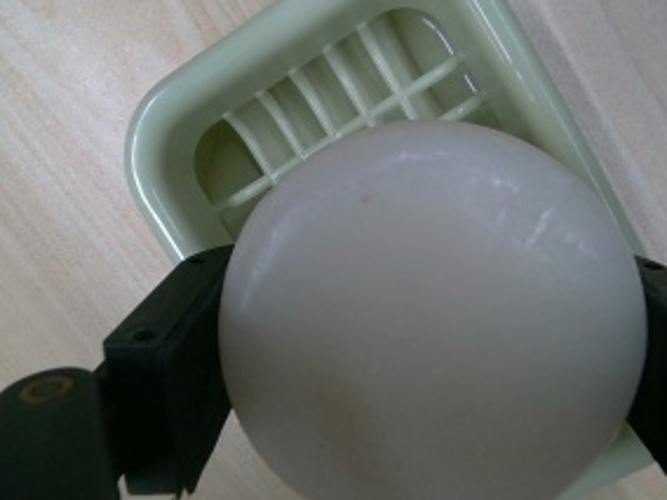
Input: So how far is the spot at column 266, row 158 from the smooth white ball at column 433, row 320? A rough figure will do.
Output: About 0.06 m
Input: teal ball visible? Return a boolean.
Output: False
